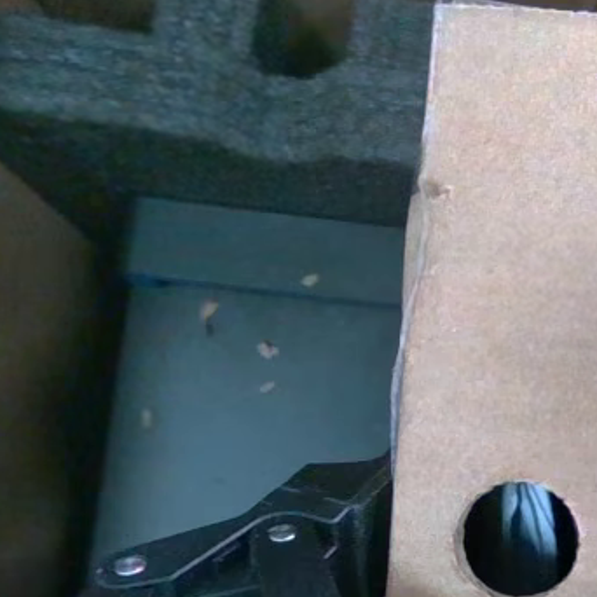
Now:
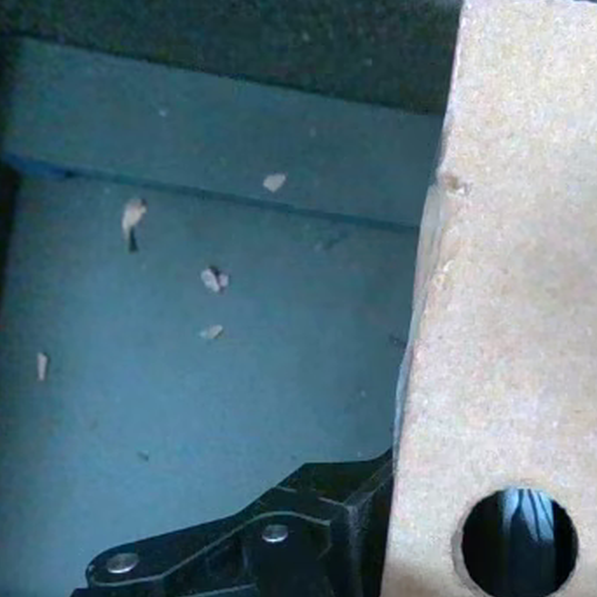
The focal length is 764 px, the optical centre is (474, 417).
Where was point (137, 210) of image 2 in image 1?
[211, 305]
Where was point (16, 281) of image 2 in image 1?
[128, 360]
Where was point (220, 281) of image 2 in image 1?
[272, 351]
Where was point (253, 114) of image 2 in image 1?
[293, 236]
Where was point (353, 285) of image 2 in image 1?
[366, 349]
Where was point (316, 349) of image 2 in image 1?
[341, 396]
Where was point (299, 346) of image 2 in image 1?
[329, 395]
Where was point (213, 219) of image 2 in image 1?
[266, 308]
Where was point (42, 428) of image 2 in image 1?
[146, 463]
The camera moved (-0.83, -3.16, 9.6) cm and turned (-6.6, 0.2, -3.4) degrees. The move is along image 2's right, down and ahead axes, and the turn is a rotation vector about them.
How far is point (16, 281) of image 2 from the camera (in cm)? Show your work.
Match in image 1: (128, 360)
Lens distortion: small
Without the rotation = (128, 360) rotated by (6.6, -0.2, 3.4) degrees = (126, 249)
Parallax in x = 126 - 16 = 110 px
Pixels from centre = 126 - 474 = -348 px
Depth = (focal length * move right - pixels from centre * move ahead) / parallax = (764 * (-0.83) - (-348) * 9.6) / 110 = (-634.12 - (-3340.8)) / 110 = 2706.68 / 110 = 24.6 cm
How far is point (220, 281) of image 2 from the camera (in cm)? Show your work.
Match in image 1: (272, 351)
Lens distortion: small
Without the rotation = (272, 351) rotated by (6.6, -0.2, 3.4) degrees = (273, 249)
Parallax in x = 273 - 220 = 53 px
Pixels from centre = 273 - 474 = -201 px
Depth = (focal length * move right - pixels from centre * move ahead) / parallax = (764 * (-0.83) - (-201) * 9.6) / 53 = (-634.12 - (-1929.6)) / 53 = 1295.48 / 53 = 24.4 cm
